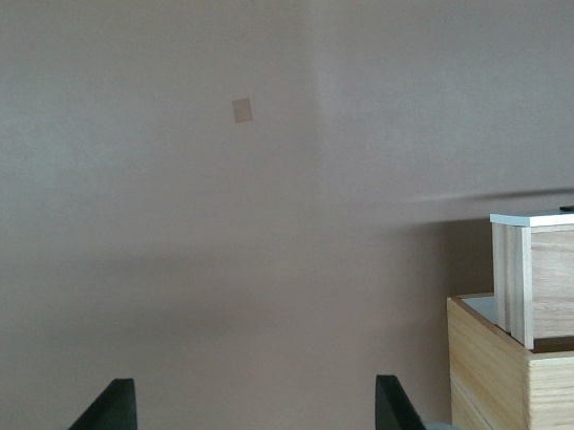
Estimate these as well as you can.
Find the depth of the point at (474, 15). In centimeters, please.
55.8 centimeters
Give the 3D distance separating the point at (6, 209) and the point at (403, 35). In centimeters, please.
60.7 centimeters
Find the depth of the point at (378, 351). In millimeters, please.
596 millimeters
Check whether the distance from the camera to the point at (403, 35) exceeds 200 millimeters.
yes
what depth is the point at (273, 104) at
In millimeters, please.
566 millimeters
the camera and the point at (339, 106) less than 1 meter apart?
yes
